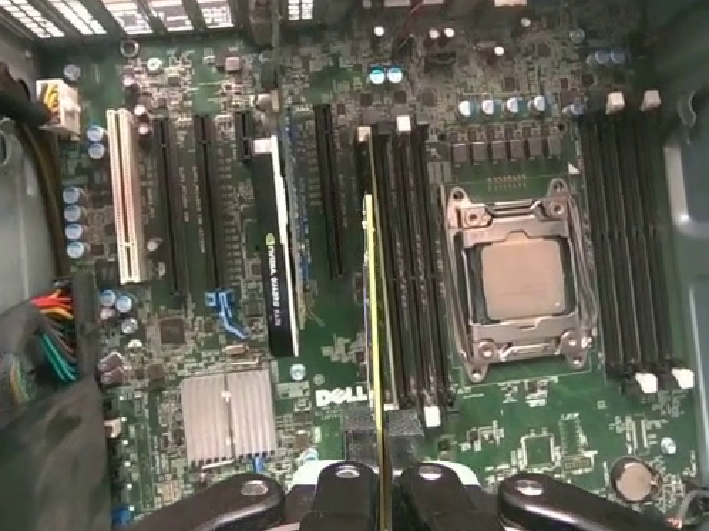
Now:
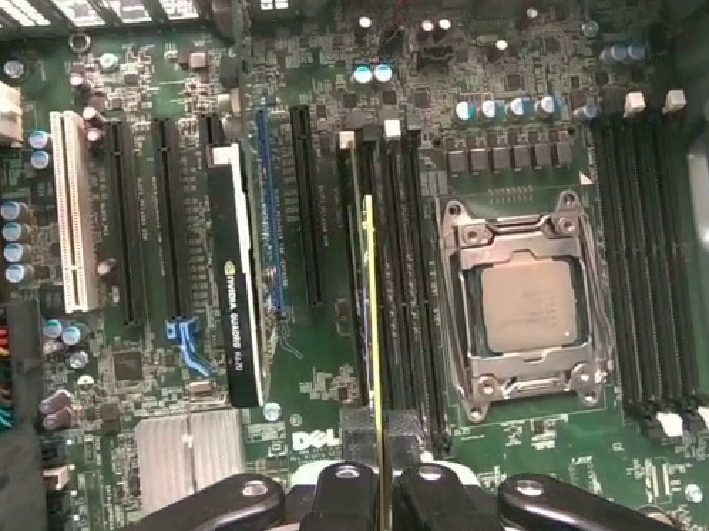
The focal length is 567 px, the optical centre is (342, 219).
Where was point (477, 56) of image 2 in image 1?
[477, 60]
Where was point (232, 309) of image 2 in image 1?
[272, 274]
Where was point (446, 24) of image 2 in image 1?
[450, 33]
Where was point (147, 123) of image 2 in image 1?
[188, 119]
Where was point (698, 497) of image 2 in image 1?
[672, 449]
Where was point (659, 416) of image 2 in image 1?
[637, 376]
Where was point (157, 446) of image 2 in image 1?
[198, 401]
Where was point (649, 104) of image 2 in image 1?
[629, 103]
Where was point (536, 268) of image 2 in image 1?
[529, 246]
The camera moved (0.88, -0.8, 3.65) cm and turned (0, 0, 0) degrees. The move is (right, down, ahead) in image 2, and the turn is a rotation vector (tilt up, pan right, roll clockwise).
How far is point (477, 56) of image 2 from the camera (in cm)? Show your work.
Same point in image 1: (477, 60)
Lens distortion: small
Corrected for the turn = (477, 60) rotated by (0, 0, 0) degrees = (477, 60)
Parallax in y = 60 − 56 = 4 px, too small to triangulate
Estimated depth ≈ 27.0 cm
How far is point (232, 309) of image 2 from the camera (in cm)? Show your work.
Same point in image 1: (272, 274)
Lens distortion: small
Corrected for the turn = (272, 274) rotated by (0, 0, 0) degrees = (272, 274)
Parallax in x = 272 − 232 = 40 px
Pixels from centre = 272 − 342 = -70 px
Depth = (focal length × move right − pixels from centre × move ahead) ÷ parallax = (567 × 0.88 − (-70) × 3.65) ÷ 40 = (498.96 − (-255.5)) ÷ 40 = 754.46 ÷ 40 = 18.9 cm
